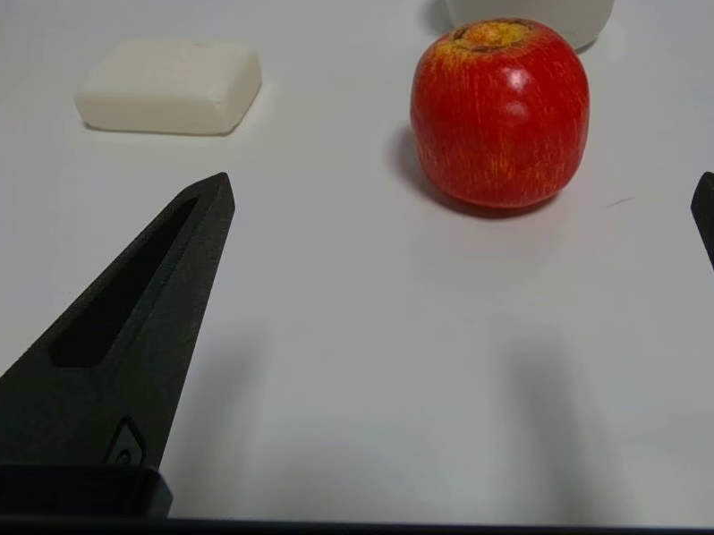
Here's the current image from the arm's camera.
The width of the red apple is 7 cm.
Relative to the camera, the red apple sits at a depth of 22 cm.
